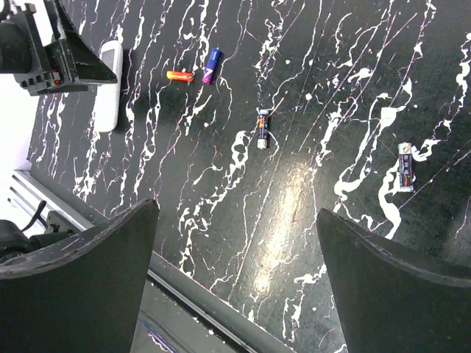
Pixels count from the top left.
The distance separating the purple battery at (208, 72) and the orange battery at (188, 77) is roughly 34 millimetres.
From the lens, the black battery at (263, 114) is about 320 millimetres away.
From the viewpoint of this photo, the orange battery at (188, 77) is 382 millimetres away.
